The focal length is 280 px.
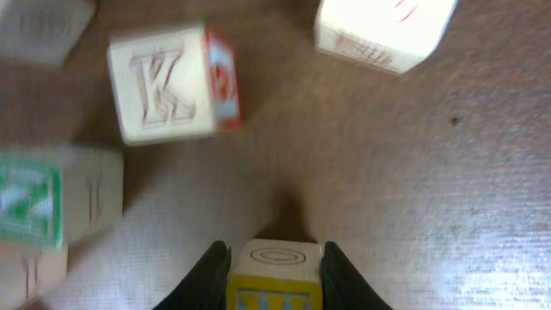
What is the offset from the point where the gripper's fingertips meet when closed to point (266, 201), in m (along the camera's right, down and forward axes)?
(-0.002, -0.015, 0.019)

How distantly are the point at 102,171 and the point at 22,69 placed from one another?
6.5 cm

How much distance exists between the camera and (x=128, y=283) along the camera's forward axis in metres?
0.129

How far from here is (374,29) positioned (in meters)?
0.077

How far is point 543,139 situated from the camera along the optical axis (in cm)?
9.7

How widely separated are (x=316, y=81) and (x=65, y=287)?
0.153 meters

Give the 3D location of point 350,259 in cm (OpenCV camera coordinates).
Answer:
(3.1, 4.2, 11.1)

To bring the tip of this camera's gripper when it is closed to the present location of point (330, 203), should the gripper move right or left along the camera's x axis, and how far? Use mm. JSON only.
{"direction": "right", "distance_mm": 23}

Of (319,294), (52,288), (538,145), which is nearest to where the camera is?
(319,294)

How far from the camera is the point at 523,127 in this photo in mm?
98

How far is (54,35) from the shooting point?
0.390 feet

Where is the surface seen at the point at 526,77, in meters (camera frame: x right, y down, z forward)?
(0.088, -0.027, 0.096)

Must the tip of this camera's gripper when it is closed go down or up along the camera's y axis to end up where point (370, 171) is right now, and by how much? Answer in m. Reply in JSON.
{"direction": "up", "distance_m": 0.028}

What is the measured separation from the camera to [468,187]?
10.2 cm

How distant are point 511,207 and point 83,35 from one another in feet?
0.601

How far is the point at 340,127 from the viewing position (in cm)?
10.7

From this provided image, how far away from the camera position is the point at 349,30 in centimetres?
7.8

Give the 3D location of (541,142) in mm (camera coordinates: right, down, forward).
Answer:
(95, -4, 97)

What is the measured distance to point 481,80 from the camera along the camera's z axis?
0.098 m

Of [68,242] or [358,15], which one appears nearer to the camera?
[358,15]

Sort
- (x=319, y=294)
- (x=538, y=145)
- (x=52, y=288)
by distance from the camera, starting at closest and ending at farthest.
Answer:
(x=319, y=294), (x=538, y=145), (x=52, y=288)

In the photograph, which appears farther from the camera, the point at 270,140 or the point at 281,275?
the point at 270,140

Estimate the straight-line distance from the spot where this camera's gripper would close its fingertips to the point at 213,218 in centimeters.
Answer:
3.5

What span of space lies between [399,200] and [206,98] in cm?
8.0

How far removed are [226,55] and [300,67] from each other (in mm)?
28

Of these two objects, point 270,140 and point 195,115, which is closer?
point 195,115

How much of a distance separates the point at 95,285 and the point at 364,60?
0.511ft
